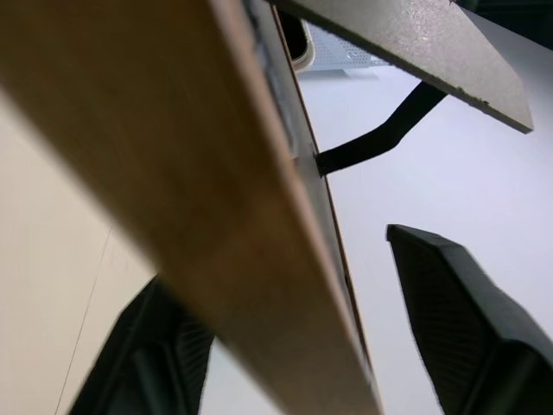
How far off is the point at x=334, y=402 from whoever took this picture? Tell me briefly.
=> Depth: 3.3 inches.
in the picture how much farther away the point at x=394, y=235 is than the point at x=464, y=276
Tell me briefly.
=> by 1.2 inches
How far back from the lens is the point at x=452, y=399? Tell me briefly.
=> Close to 2.7 inches.
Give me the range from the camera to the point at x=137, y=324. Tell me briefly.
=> Depth: 2.5 inches.
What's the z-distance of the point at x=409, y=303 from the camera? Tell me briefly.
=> Depth: 3.4 inches.
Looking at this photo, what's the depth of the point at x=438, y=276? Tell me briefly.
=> Depth: 2.8 inches.
